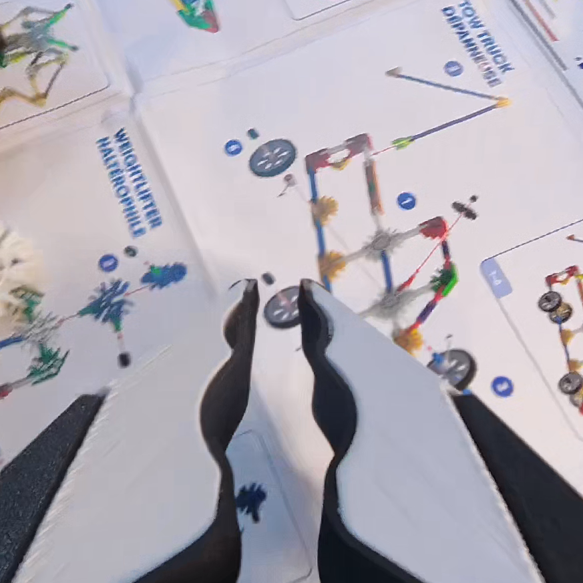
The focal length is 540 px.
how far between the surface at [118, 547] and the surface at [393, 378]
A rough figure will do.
5 cm

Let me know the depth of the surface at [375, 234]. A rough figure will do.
19 cm

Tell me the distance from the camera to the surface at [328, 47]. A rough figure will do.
22 cm

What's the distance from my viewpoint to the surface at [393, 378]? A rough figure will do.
10 cm

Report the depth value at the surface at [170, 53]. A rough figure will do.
22 cm

